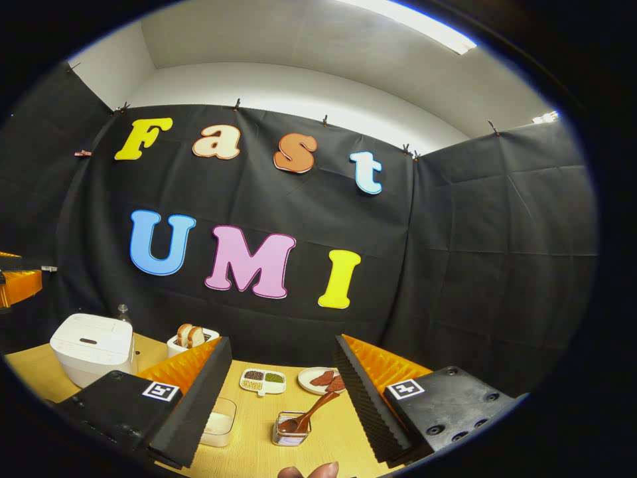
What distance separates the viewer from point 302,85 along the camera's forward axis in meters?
1.200

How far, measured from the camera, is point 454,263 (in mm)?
875

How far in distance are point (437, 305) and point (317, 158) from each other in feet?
3.331

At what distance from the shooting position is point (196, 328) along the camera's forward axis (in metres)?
0.540

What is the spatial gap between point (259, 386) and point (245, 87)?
1778mm

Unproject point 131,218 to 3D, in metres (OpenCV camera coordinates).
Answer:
(-0.822, -0.112, 0.671)

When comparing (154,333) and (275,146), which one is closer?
(154,333)

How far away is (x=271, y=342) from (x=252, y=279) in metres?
0.345

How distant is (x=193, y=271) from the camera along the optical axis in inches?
30.73

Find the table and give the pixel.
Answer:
[255,445]

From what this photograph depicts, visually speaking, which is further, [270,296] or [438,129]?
[438,129]

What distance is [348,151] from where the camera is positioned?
1.113 meters

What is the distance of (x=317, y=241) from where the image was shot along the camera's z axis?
96.9cm

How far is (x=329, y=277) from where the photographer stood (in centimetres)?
96.7

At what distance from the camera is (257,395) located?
1.571ft

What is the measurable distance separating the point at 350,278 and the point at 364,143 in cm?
89.3

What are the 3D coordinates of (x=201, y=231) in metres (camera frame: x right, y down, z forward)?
(-0.495, -0.040, 0.809)

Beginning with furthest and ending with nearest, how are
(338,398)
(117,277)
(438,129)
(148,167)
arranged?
(438,129) > (148,167) > (117,277) > (338,398)
